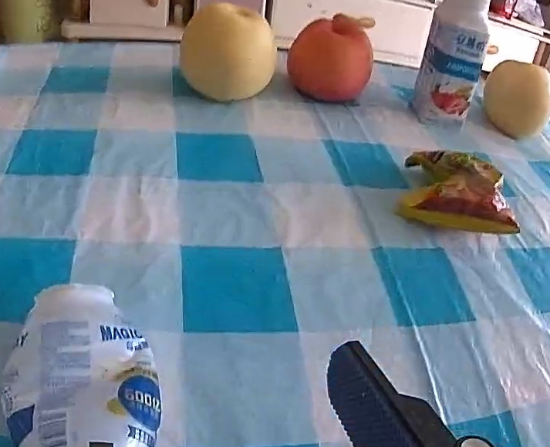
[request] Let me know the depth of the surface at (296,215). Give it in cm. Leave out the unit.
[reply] 29.1
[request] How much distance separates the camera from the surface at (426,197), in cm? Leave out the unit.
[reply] 30.9
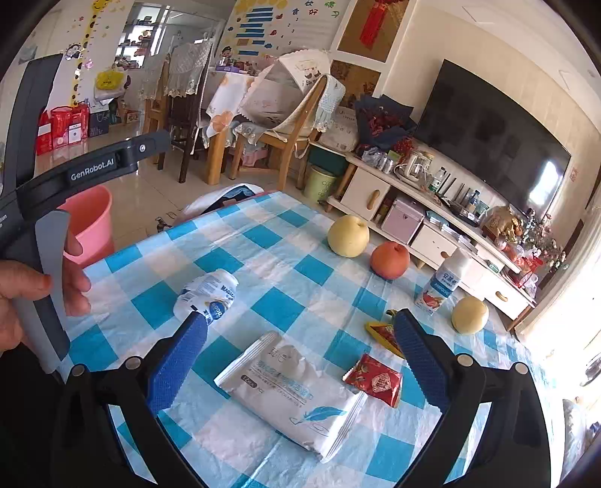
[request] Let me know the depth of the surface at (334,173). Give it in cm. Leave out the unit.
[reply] 159.0
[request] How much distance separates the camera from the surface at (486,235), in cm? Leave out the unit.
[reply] 125.3
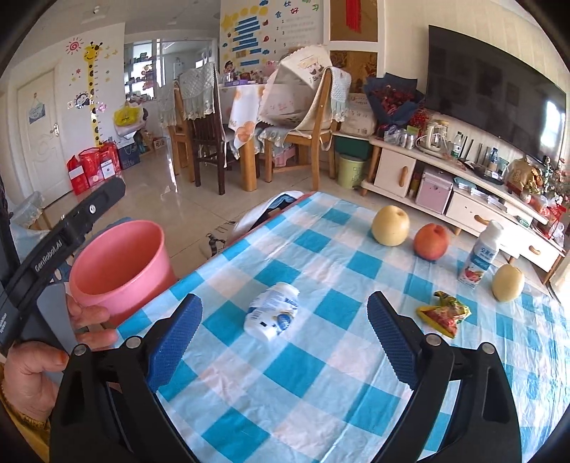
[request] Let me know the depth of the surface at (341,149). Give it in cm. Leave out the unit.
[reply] 157.7
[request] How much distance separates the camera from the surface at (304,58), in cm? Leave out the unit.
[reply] 103.4
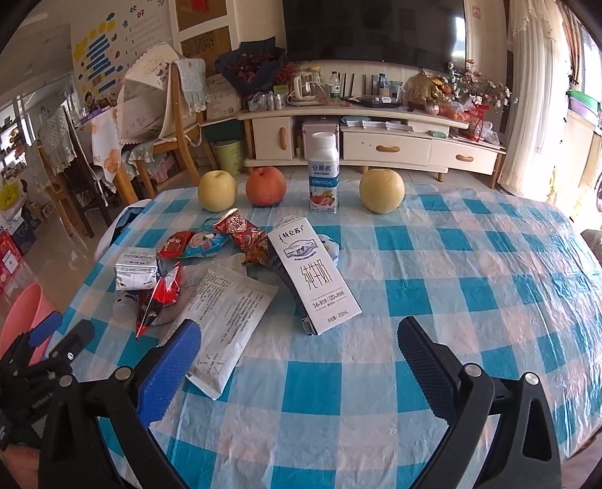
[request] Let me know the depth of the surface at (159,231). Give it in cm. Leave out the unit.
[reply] 43.3
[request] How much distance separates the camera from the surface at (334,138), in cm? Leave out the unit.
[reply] 35.4
